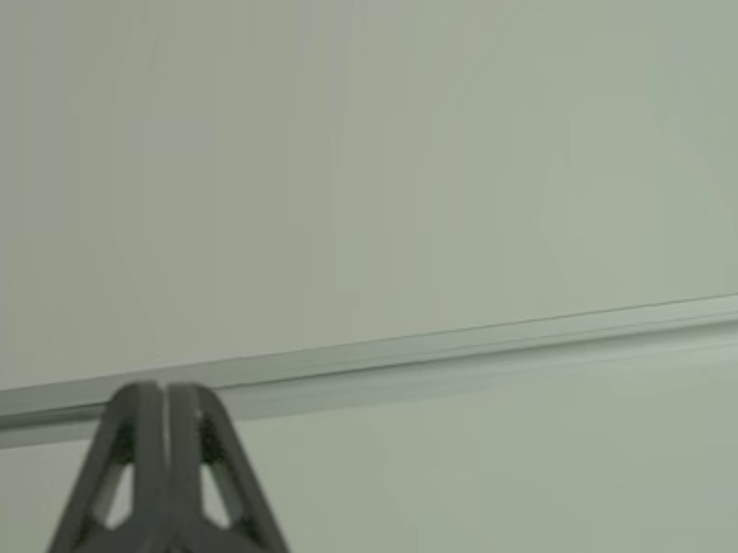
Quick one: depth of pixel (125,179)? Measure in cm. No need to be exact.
70 centimeters or so.

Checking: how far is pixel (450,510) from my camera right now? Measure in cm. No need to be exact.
About 94 centimeters from the camera.

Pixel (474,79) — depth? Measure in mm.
Estimated at 737 millimeters.

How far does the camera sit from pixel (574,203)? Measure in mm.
Roughly 809 millimeters from the viewpoint.

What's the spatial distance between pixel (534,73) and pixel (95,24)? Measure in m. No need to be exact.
Close to 0.34 meters.

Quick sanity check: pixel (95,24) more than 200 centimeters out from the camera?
No.

